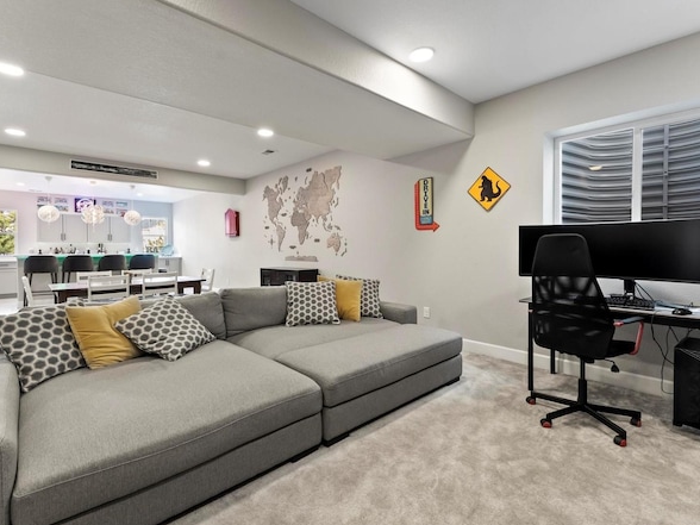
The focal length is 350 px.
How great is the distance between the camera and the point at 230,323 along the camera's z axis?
9.15 ft

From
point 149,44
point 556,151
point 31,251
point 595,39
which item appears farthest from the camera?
point 31,251

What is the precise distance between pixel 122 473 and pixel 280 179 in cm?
536

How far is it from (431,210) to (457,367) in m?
1.80

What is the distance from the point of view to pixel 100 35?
179 cm

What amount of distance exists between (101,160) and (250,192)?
2460 millimetres

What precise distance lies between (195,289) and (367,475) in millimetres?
3976

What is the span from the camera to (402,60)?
268 cm

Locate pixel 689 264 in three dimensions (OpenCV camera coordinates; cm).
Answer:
(220, 1, 234)

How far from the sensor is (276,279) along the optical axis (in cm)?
546

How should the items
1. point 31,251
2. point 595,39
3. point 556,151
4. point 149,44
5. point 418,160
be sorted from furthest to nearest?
point 31,251 → point 418,160 → point 556,151 → point 595,39 → point 149,44

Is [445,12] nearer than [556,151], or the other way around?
[445,12]

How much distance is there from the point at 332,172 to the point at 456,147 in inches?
78.8

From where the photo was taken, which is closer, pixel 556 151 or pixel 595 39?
pixel 595 39

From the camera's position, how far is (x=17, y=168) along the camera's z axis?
4.52m

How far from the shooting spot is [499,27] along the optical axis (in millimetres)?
2329

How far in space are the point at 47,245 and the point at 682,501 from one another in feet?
35.6

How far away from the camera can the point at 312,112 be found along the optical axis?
113 inches

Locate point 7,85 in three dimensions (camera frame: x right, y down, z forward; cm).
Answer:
(-291, -151, 284)

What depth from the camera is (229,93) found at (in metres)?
2.51

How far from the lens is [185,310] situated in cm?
245

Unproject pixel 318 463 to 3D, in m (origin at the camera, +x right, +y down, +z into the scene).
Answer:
(-0.17, 1.04, 1.82)

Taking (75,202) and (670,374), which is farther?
(75,202)
